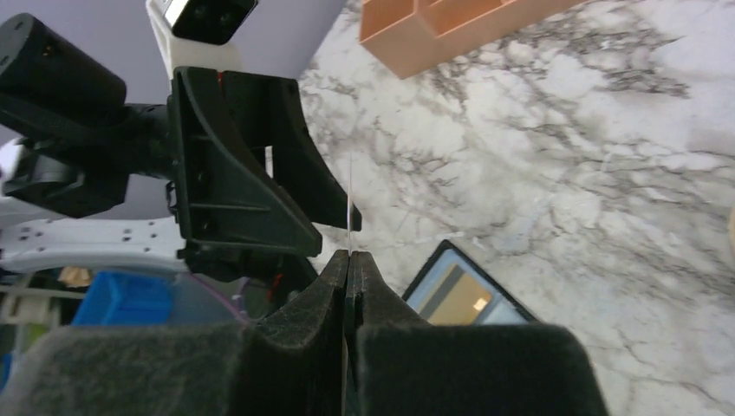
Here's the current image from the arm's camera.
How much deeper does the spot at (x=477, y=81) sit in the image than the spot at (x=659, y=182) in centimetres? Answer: 14 centimeters.
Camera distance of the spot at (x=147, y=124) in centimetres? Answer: 25 centimeters.
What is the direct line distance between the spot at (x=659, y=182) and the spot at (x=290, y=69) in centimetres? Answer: 63 centimeters.
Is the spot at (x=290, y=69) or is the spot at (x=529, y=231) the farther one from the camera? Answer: The spot at (x=290, y=69).
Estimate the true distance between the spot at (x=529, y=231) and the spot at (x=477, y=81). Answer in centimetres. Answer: 19 centimeters.
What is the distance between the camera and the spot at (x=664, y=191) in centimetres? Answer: 29 centimeters.
